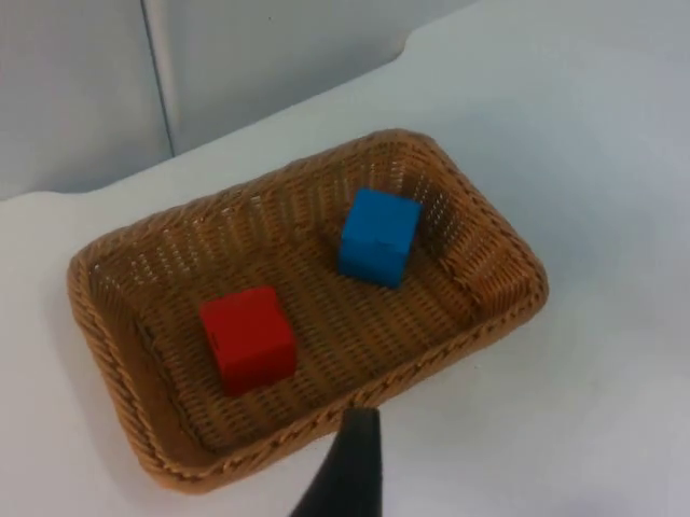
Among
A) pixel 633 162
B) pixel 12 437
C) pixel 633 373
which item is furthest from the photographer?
pixel 633 162

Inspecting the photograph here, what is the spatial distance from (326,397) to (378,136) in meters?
0.210

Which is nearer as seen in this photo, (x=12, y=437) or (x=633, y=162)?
(x=12, y=437)

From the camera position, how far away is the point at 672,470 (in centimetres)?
45.6

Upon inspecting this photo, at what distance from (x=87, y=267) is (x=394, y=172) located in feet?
0.803

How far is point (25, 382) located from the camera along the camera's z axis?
45.6cm

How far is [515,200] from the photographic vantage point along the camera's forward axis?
58.9 cm

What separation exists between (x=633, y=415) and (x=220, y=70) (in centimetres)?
43.8

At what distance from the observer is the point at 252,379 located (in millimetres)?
434

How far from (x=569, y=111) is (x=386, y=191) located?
0.240 meters

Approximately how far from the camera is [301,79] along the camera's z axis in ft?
2.177

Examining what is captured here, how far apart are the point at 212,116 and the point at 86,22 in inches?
6.26

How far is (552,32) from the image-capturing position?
73.7 centimetres

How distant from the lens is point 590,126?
25.67 inches

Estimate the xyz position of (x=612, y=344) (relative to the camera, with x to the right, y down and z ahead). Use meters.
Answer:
(0.202, 0.057, 0.511)

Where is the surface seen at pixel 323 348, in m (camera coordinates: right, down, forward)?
(-0.018, 0.057, 0.477)

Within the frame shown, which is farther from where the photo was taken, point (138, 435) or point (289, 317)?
point (289, 317)

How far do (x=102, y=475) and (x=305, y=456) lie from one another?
12.9cm

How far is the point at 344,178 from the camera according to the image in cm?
52.3

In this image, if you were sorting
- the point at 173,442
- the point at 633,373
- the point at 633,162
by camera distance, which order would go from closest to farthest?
the point at 173,442 → the point at 633,373 → the point at 633,162

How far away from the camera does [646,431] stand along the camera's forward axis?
0.471 meters

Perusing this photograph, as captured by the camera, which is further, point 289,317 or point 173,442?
point 289,317

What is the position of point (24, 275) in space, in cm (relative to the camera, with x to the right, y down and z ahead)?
(-24.5, 0.4, 50.4)
